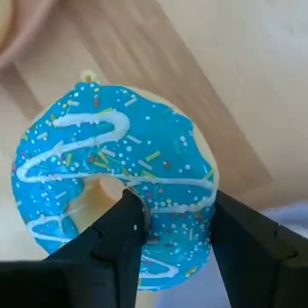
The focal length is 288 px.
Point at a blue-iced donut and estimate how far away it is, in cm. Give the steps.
Location: (104, 168)
Endpoints: (20, 140), (211, 218)
Span in pixels = √((211 − 20)² + (218 − 140)²) = 206 px
Real span ≈ 7.0 cm
Distance = focal length × real span ÷ span in pixels = 288 × 7.0 ÷ 206 = 9.8 cm
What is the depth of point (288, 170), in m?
0.153
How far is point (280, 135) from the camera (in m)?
0.151
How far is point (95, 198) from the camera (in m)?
0.111
